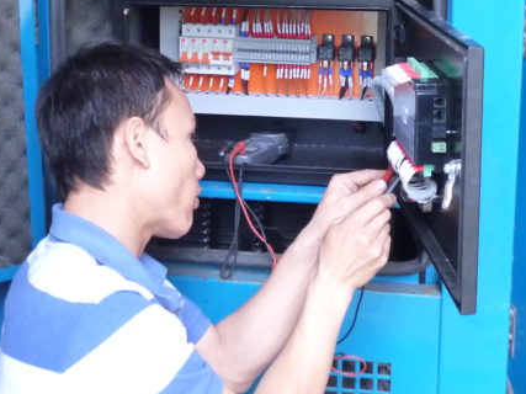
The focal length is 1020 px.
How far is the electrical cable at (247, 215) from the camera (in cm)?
151.1
